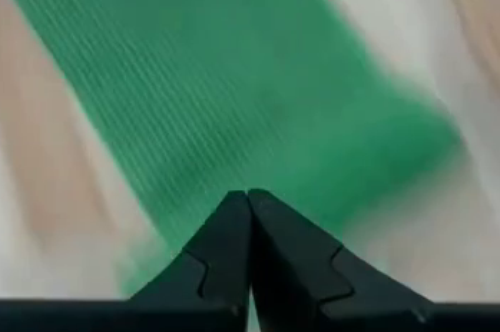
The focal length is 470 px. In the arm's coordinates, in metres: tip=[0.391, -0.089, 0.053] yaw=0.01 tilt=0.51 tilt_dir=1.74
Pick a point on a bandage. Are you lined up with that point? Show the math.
Bandage: pixel (205, 56)
Where the gripper would land: (251, 209)
Error right in the image: about -0.016 m
Error up in the image: about 0.056 m
Image right, in the arm's axes = (cos(yaw), sin(yaw)) = (cos(0.01), sin(0.01)) = (1.000, 0.010)
Image up, in the arm's axes = (-sin(yaw), cos(yaw)) = (-0.010, 1.000)
Move = error right * image right + error up * image up = -0.016 * (1.000, 0.010) + 0.056 * (-0.010, 1.000) = (-0.017, 0.056) m
Goal = tip + move = (0.391, -0.089) + (-0.017, 0.056) = (0.374, -0.033) m
Distance to move = sqrt((-0.017)^2 + 0.056^2) = 0.059 m
Lined up (within 0.02 m)? 0.059 >= 0.02, so no
